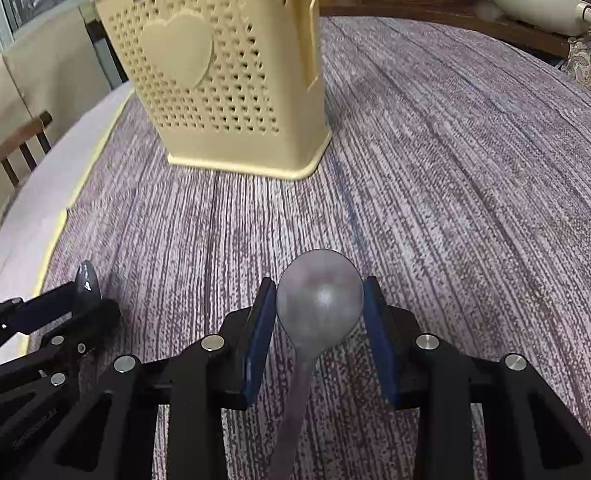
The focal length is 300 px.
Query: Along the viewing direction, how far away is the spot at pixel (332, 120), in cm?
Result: around 23.1 cm
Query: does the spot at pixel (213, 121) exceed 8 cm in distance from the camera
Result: yes
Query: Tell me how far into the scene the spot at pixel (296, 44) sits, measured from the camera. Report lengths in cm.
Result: around 13.2 cm
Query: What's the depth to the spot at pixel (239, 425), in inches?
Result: around 4.4 in
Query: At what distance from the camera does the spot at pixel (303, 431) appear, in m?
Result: around 0.108 m
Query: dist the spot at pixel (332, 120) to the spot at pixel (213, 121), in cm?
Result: around 10.0 cm
